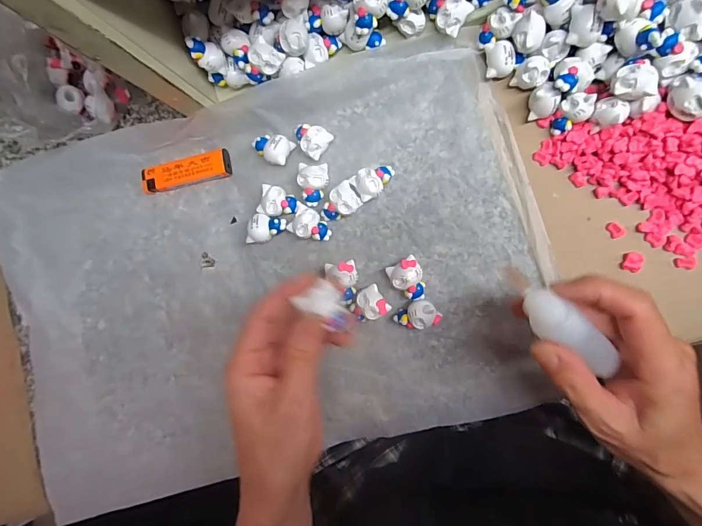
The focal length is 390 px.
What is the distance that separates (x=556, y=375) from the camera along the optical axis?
0.706ft

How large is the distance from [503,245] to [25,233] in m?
0.429

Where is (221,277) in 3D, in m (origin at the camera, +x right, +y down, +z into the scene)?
(-0.113, 0.012, 0.344)

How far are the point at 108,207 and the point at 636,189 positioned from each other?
444mm

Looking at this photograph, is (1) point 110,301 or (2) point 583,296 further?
(1) point 110,301

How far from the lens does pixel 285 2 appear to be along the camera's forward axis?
28.4cm

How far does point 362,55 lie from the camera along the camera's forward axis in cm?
31.0

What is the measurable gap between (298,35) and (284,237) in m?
0.161

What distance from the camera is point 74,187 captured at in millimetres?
365

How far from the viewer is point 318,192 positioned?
0.328 metres

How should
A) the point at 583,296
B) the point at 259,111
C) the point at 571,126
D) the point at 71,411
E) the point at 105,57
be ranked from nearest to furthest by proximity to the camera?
the point at 583,296 → the point at 105,57 → the point at 571,126 → the point at 259,111 → the point at 71,411

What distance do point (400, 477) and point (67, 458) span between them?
310mm

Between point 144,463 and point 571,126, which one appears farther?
point 144,463

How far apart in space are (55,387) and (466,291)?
37.6 cm

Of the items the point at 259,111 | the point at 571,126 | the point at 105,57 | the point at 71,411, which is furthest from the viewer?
the point at 71,411

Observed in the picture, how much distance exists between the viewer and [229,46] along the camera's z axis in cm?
30.6

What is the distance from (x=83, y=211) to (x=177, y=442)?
0.229 metres

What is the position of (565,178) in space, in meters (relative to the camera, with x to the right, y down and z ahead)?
(0.167, -0.067, 0.301)

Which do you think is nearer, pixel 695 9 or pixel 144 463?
pixel 695 9

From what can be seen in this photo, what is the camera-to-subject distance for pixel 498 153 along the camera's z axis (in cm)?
31.0

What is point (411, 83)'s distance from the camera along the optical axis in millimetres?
326

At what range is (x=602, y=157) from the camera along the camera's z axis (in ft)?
0.947

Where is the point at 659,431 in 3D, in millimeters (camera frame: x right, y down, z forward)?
(159, 86, 206)
